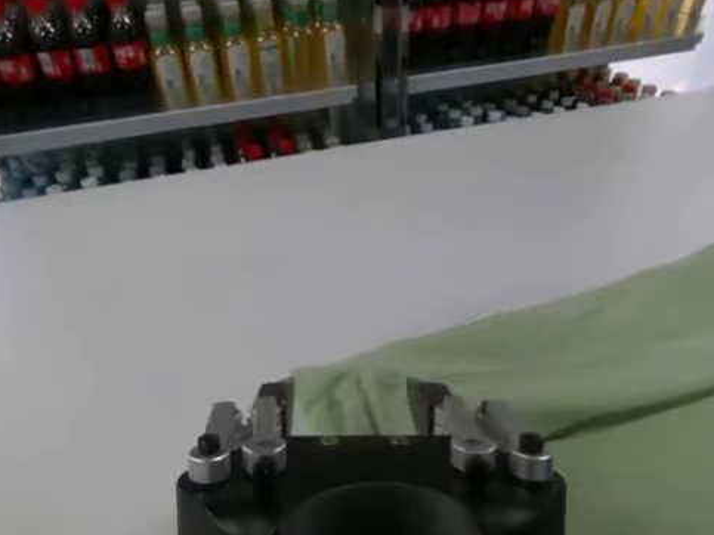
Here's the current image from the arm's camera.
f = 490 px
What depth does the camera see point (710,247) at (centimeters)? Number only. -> 42.1
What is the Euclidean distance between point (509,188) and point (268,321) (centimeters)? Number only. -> 30.8
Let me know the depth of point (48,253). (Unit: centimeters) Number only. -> 43.7
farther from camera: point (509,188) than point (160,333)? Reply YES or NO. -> YES.
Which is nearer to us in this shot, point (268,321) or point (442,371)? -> point (442,371)
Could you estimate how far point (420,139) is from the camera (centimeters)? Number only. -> 63.7
